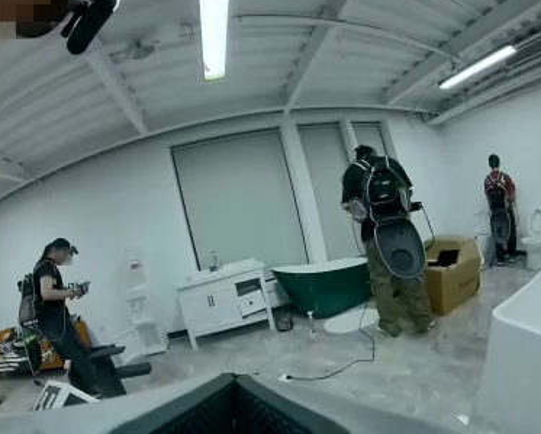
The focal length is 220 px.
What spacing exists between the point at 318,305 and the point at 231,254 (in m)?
1.302

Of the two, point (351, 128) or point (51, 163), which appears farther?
point (351, 128)

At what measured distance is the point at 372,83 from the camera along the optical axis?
3027 millimetres

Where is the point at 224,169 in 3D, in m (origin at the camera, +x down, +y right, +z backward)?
(-0.669, -0.620, -2.990)

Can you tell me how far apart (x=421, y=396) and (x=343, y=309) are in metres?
1.487

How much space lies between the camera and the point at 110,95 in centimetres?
181.9

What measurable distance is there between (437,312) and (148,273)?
11.001 ft

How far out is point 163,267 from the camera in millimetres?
2518

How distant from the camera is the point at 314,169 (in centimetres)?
329.8

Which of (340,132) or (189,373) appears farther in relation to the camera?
(340,132)

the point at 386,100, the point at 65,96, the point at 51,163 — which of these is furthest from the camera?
the point at 386,100

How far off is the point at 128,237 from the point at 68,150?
1.458 m

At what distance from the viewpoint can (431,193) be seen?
12.100 ft

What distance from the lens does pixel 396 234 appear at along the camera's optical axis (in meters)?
1.663

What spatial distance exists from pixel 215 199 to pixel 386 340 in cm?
253.8

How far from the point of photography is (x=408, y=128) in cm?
371.9

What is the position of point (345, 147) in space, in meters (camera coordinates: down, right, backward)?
(-1.110, 1.186, -3.465)

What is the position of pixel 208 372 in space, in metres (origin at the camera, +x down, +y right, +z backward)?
(1.390, -0.538, -1.592)

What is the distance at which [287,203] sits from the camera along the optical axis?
318.8 centimetres

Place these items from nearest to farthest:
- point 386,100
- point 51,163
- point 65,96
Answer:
point 65,96 → point 51,163 → point 386,100

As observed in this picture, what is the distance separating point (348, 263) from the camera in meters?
2.694

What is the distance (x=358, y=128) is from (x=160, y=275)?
3791 mm
